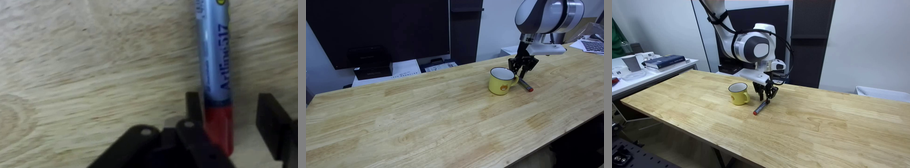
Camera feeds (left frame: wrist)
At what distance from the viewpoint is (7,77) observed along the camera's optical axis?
0.182 meters

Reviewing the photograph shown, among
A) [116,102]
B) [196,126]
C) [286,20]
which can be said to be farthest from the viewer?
[116,102]

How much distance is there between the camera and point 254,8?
159 millimetres

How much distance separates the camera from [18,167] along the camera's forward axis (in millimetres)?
202

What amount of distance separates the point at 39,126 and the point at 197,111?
10.6 cm

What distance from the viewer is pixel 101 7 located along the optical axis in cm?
16.5

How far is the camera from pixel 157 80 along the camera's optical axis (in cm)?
17.7

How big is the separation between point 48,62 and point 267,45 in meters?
0.130

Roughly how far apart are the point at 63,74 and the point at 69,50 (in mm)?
16

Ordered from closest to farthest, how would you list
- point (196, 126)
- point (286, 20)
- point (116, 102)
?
point (196, 126), point (286, 20), point (116, 102)

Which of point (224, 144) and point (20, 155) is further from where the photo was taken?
point (20, 155)

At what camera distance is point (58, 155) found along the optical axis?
19.8 centimetres

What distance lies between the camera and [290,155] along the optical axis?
120mm

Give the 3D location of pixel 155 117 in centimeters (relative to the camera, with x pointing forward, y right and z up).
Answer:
(18.5, 0.4, -2.1)

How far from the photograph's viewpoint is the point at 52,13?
169mm

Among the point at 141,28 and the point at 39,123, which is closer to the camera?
the point at 141,28

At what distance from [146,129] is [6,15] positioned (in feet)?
0.357

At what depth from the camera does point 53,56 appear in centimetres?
17.6

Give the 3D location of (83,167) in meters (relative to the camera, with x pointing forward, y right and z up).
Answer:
(0.199, -0.043, -0.055)

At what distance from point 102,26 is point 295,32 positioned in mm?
112

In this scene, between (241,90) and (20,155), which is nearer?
(241,90)

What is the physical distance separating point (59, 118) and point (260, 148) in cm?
13.2

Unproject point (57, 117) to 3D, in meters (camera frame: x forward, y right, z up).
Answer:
(0.189, -0.057, -0.021)
